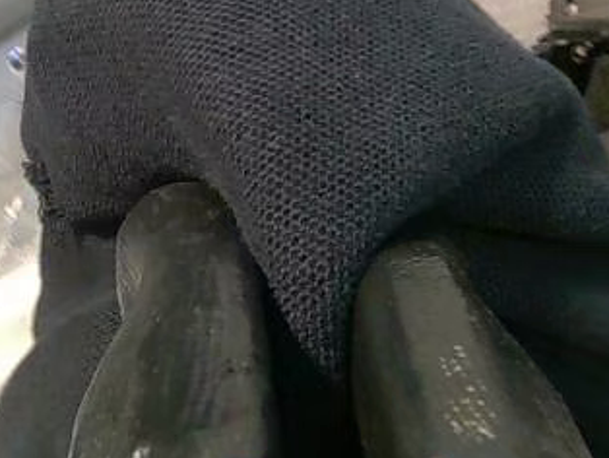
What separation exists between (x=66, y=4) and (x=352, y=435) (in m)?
0.062

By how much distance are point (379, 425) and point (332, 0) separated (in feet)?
0.144

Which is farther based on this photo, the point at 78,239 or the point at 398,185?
the point at 78,239

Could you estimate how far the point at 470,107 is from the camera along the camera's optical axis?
8.0cm

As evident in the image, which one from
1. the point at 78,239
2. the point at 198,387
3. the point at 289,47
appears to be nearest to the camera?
the point at 198,387

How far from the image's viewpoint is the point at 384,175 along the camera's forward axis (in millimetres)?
75

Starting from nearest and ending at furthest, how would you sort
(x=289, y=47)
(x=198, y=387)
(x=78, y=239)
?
1. (x=198, y=387)
2. (x=289, y=47)
3. (x=78, y=239)

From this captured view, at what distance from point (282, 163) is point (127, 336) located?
0.072ft

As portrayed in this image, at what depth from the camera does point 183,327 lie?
0.063 meters

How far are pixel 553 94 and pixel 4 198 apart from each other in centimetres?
19.2

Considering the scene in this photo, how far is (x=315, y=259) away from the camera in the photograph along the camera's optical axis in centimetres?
7.2

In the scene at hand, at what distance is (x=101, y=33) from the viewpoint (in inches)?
3.51

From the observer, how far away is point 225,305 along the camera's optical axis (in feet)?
0.217

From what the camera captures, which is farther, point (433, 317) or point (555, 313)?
point (555, 313)

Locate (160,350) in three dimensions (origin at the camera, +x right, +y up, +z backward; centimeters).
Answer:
(-1.2, -1.0, -6.2)

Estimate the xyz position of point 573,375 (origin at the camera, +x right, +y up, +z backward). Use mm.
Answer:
(31, -17, -98)

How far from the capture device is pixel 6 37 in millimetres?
230

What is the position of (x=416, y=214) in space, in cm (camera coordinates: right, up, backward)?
(1.1, 0.1, -7.9)

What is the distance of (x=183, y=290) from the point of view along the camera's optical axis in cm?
6.7

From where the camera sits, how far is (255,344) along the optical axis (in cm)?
6.4

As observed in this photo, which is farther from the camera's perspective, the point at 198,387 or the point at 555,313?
the point at 555,313
